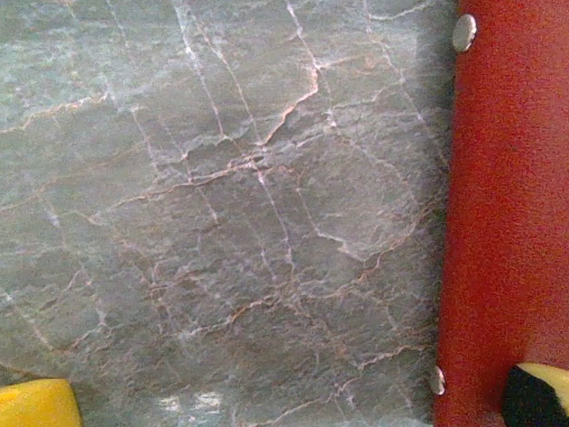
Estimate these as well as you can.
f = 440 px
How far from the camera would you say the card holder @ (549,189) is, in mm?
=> 86 millimetres.
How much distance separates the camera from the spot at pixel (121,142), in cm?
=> 8.8 centimetres.
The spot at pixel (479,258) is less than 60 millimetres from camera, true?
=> No.
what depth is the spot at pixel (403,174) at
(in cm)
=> 9.6 centimetres.
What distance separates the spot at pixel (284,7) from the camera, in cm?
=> 8.8 centimetres.
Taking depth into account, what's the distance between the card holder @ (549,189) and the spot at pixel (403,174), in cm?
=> 2.8 centimetres.
